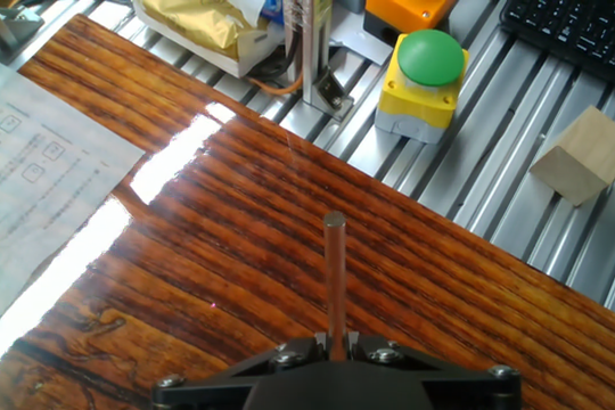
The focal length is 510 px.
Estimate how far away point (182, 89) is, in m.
0.52
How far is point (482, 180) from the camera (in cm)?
51.6
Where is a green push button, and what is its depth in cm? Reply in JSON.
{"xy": [429, 51], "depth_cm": 45.9}
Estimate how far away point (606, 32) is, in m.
0.57
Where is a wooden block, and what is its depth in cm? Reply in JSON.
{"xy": [579, 166], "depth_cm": 47.0}
